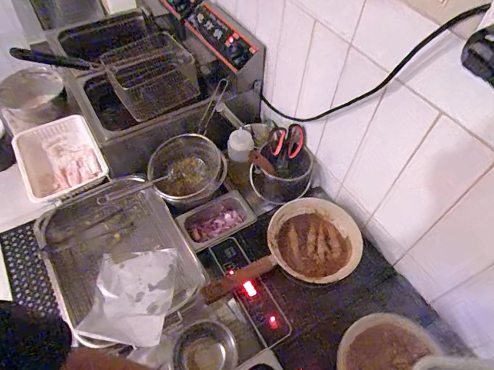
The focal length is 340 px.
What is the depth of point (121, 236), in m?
0.75
